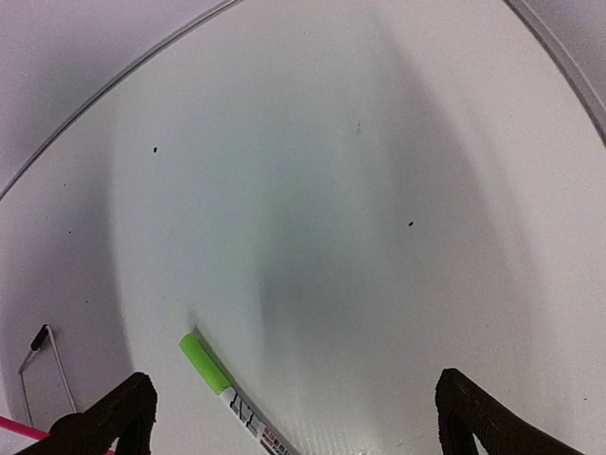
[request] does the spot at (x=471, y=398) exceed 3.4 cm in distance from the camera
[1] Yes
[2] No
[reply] 1
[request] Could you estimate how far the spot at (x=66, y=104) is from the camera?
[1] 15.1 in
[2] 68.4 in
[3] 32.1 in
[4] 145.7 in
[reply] 1
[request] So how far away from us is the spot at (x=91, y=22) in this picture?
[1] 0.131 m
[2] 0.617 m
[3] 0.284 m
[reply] 3
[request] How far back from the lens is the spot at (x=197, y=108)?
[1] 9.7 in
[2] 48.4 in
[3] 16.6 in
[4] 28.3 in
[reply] 1
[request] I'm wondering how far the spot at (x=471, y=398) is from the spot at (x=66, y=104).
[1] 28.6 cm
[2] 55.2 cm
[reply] 2
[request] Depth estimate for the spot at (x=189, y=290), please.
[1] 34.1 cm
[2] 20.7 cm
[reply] 2
